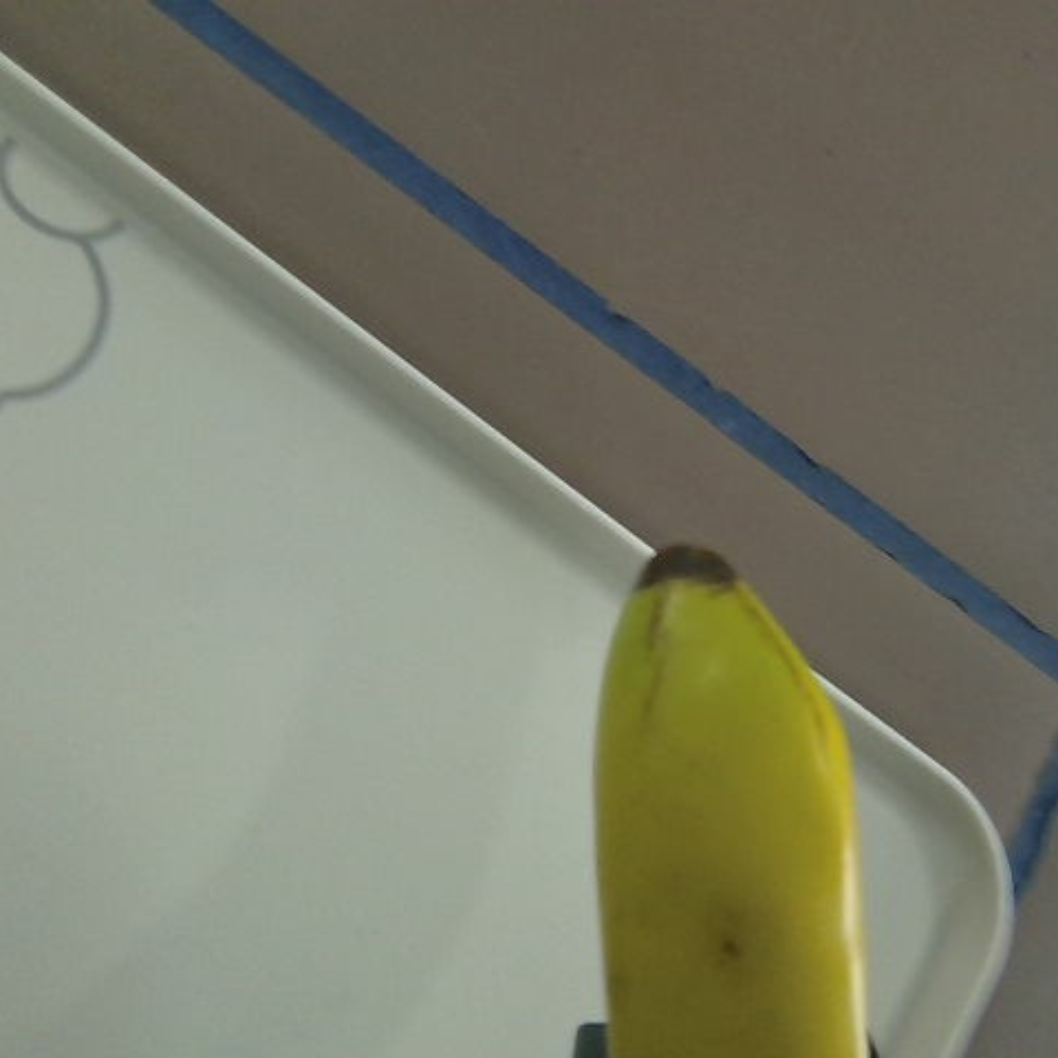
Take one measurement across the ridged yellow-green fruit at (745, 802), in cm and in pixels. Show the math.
True size ≈ 3.1 cm
Opposite edges: (597, 810), (852, 798)
Size in the image = √((852 - 597)² + (810 - 798)²) = 255 px
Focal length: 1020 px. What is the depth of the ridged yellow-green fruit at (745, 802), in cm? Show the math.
Distance = focal length · true size / size in the image = 1020 · 3.1 / 255 = 12.4 cm
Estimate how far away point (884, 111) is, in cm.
29.3
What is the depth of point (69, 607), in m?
0.22
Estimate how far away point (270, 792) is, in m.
0.23
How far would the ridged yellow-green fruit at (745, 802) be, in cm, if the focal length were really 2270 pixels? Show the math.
Distance = focal length · true size / size in the image = 2270 · 3.1 / 255 = 27.6 cm
